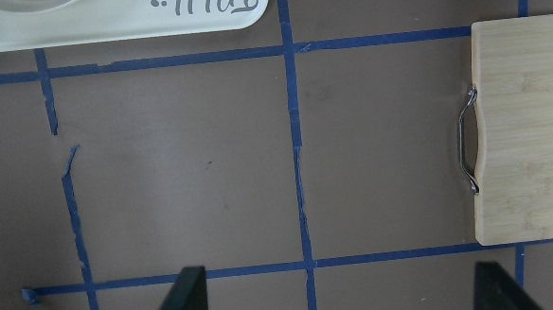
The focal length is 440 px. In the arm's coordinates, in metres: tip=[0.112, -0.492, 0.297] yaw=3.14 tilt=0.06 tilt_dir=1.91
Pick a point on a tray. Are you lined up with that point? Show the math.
Tray: at (142, 21)
Where the gripper would land: (312, 129)
Gap right in the picture: about -0.162 m
Gap up in the picture: about 0.112 m
Picture right, in the arm's axes = (cos(yaw), sin(yaw)) = (cos(3.14), sin(3.14)) = (-1.000, 0.002)
Picture up, in the arm's axes = (-sin(yaw), cos(yaw)) = (-0.002, -1.000)
Move = gap right * picture right + gap up * picture up = -0.162 * (-1.000, 0.002) + 0.112 * (-0.002, -1.000) = (0.162, -0.112) m
Goal = tip + move = (0.112, -0.492) + (0.162, -0.112) = (0.274, -0.604) m
Distance to move = sqrt(0.162^2 + (-0.112)^2) = 0.197 m
Lined up (within 0.02 m)? 0.197 >= 0.02, so no
